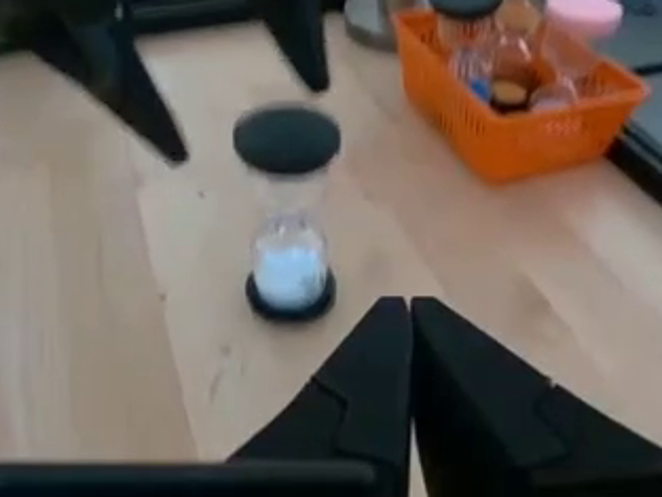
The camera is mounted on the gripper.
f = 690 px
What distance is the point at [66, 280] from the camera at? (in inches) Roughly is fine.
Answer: About 14 in.
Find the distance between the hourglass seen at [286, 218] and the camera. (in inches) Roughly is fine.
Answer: Maybe 13 in.
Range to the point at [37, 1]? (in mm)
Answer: Around 207 mm.
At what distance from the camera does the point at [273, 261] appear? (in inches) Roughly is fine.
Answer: The point at [273, 261] sits about 13 in away.
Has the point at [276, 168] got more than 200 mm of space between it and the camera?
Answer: yep
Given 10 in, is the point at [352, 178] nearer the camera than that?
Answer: nope
